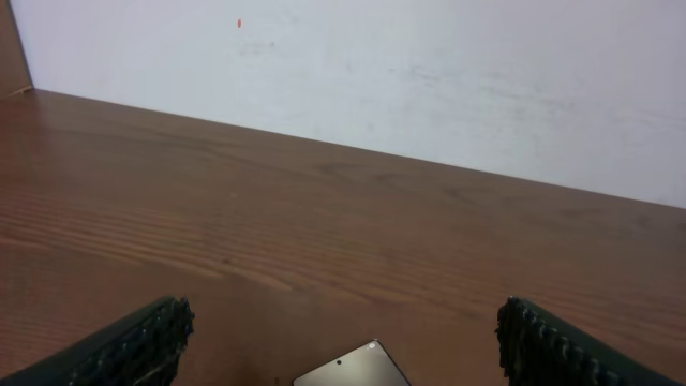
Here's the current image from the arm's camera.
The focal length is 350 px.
Going by depth from the camera, is the spot at pixel [552, 238] the nearer one relative to the spot at pixel [406, 130]? Answer yes or no.
Yes.

The spot at pixel [20, 151] and the spot at pixel [307, 112]: which is further from the camera?
The spot at pixel [307, 112].

Find the depth of the spot at pixel [543, 296].
372 millimeters.

Which sits further from the lens, the spot at pixel [631, 220] or the spot at pixel [465, 220]?
The spot at pixel [631, 220].

Calculate the distance from the spot at pixel [631, 220] to the spot at pixel [552, 238].
218 millimeters.

Straight-line distance, the spot at pixel [543, 296] to the spot at pixel [406, 130]?
336 millimeters.

Between the spot at pixel [307, 112] and the spot at pixel [465, 220], what's the distance?
310 millimeters.

